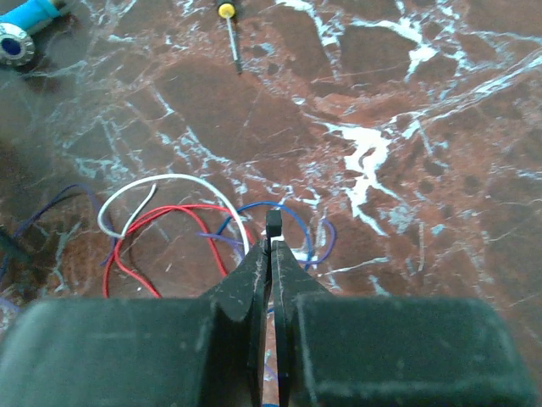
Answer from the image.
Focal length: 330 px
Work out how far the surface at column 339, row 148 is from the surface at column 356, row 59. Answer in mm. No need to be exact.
89 millimetres
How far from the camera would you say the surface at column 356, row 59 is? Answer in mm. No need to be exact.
273 millimetres
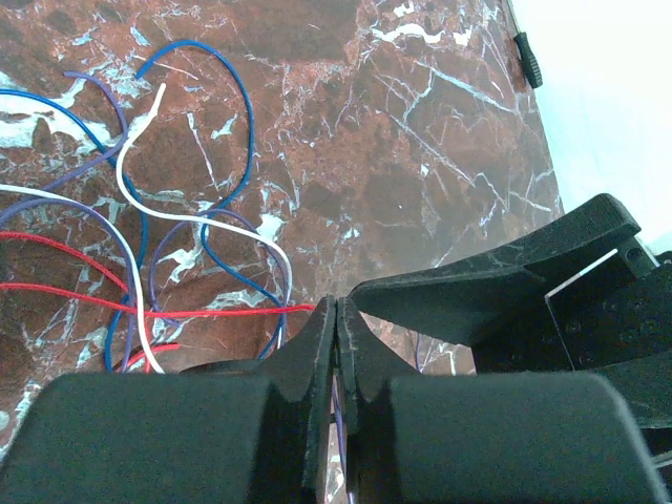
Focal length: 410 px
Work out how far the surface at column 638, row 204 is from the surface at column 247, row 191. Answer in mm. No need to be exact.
625 millimetres
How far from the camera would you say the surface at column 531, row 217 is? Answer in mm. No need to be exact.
509 millimetres
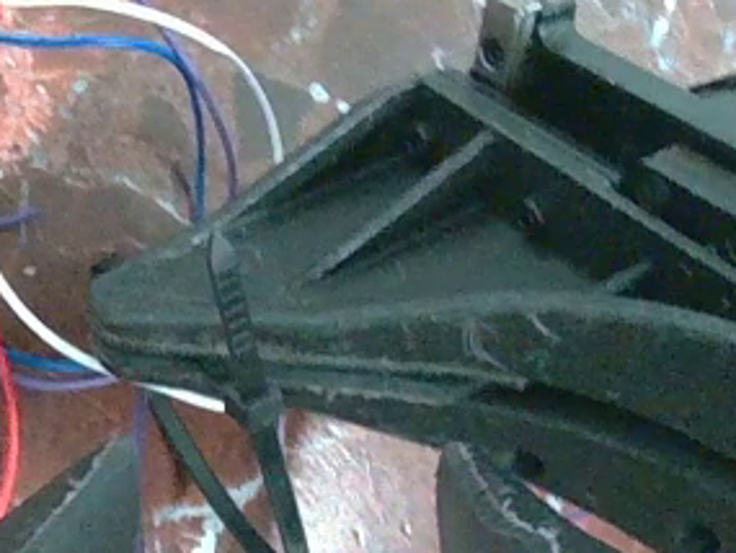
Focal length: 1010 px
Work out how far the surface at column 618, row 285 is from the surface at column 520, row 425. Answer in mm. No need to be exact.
29 millimetres
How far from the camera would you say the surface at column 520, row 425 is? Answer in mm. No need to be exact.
176 millimetres
